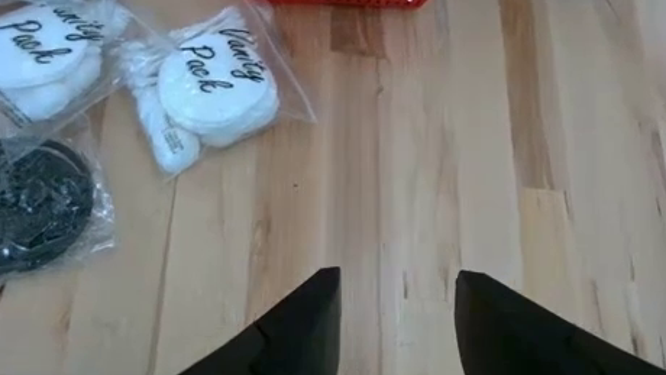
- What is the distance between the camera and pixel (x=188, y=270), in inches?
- 10.3in
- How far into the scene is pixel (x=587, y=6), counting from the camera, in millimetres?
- 382mm
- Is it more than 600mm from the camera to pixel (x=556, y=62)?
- No
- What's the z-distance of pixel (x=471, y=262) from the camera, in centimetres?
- 29.4cm
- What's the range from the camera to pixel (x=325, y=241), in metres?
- 0.280m
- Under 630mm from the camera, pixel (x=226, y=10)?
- Yes
